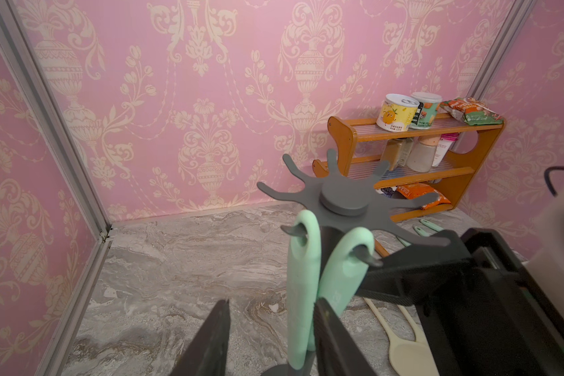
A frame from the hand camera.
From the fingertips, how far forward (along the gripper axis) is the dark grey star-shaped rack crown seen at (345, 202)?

4.2 cm

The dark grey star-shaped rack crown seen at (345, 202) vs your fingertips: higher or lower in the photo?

Higher

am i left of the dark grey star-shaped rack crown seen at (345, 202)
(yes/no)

Yes

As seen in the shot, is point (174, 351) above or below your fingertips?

Below

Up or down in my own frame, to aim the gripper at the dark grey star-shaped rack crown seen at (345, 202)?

Up

